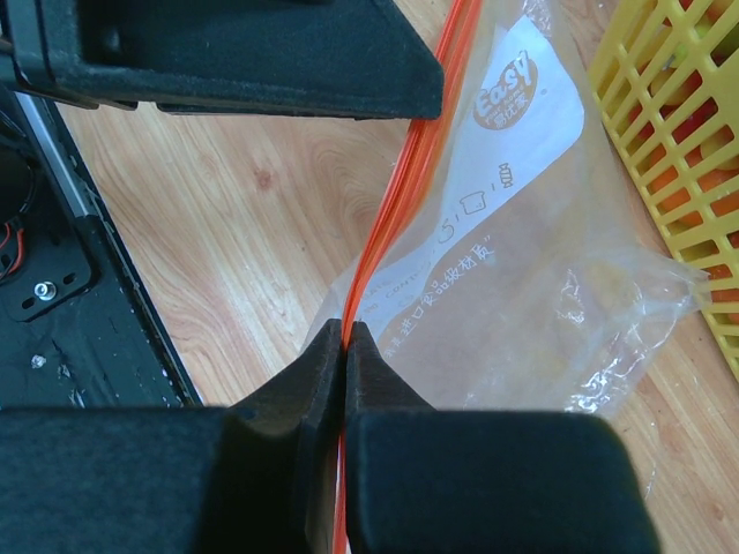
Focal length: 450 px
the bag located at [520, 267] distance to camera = 31.0 centimetres
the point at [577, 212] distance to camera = 31.1 centimetres
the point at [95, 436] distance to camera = 3.2 centimetres
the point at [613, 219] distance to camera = 30.9 centimetres
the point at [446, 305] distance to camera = 31.0 centimetres
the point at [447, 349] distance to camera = 30.7 centimetres
